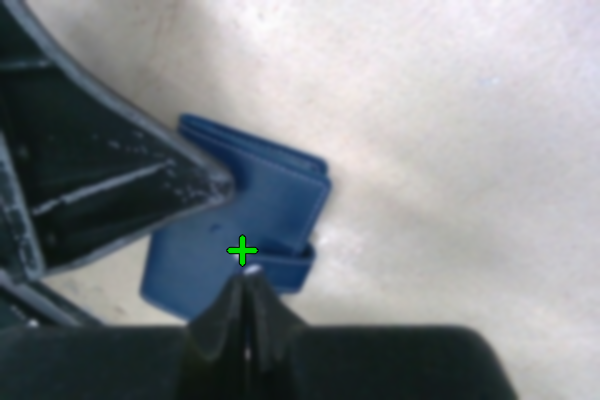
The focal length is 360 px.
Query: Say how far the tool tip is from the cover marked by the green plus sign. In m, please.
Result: 0.038 meters
